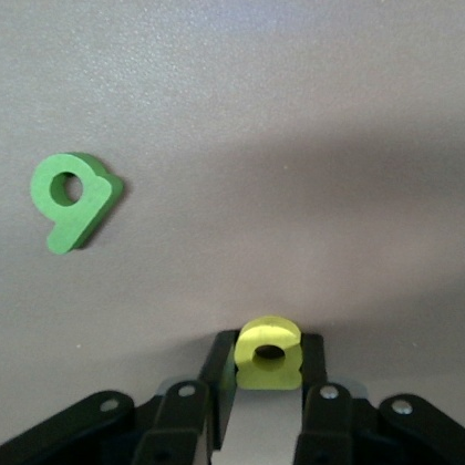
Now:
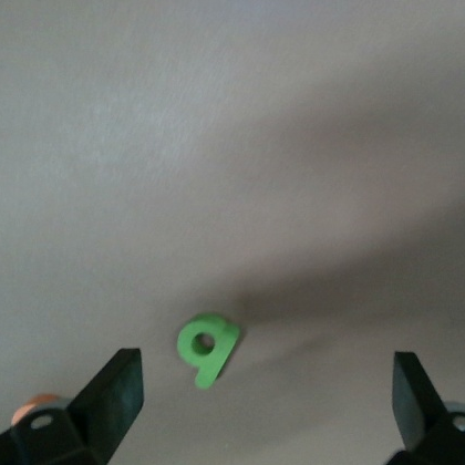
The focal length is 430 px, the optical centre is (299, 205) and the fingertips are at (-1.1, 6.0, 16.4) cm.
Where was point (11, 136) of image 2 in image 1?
out of view
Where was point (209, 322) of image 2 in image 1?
[81, 160]
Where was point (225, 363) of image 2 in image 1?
[92, 225]
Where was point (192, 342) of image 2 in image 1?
[52, 183]
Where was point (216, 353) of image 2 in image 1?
[81, 206]
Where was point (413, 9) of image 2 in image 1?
out of view
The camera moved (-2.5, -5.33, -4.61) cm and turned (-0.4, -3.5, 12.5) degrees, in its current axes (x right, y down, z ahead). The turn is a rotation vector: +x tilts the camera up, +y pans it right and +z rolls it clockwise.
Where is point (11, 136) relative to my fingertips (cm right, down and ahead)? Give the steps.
In image 1: out of view, so can't triangulate
Depth by eye ≈ 18.6 cm
Right of the camera = (x - centre x) * depth / focal length = (11 - 299) * 18.6 / 430 = -12.5 cm
Down from the camera = (y - centre y) * depth / focal length = (136 - 205) * 18.6 / 430 = -3.0 cm
Offset = (right, down, depth) - fingertips = (-12.5, -3.0, 18.6) - (-1.1, 6.0, 16.4) = (-11.4, -9.0, 2.2) cm
If I closed now, would that point be between the fingertips? no
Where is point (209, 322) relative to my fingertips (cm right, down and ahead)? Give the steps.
In image 1: (81, 160)
Lens distortion: small
Corrected for the turn = (81, 160) rotated by (0.4, 3.5, -12.5) degrees = (108, 202)
Shift in y = 202 - 322 = -120 px
Pixels from centre = 202 - 205 = -3 px
Depth = (focal length * move down - pixels from centre * move ahead) / shift = (430 * (-5.33) - (-3) * (-4.61)) / (-120) = (-2291.9 - 13.83) / (-120) = -2305.73 / (-120) = 19.2 cm
Right of the camera = (x - centre x) * depth / focal length = (209 - 299) * 19.2 / 430 = -4.0 cm
Down from the camera = (y - centre y) * depth / focal length = (322 - 205) * 19.2 / 430 = 5.2 cm
Offset = (right, down, depth) - fingertips = (-4.0, 5.2, 19.2) - (-1.1, 6.0, 16.4) = (-2.9, -0.8, 2.8) cm
If I closed now, would that point be between the fingertips? no
